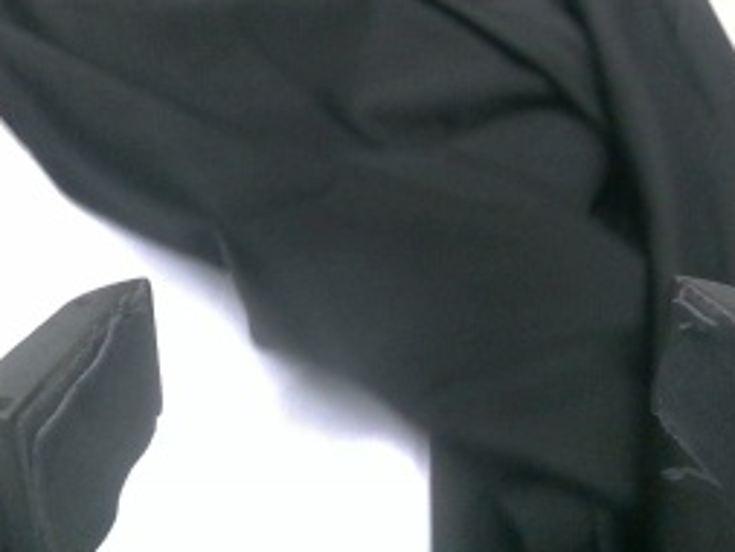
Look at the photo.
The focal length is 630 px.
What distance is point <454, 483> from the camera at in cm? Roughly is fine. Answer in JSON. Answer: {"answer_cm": 14}
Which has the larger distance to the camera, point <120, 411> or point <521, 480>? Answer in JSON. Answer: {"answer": "point <521, 480>"}
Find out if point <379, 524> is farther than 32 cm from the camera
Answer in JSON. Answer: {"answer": false}
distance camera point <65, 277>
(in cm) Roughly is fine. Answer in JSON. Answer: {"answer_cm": 15}
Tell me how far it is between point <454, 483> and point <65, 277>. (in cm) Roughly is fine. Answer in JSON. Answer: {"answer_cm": 10}
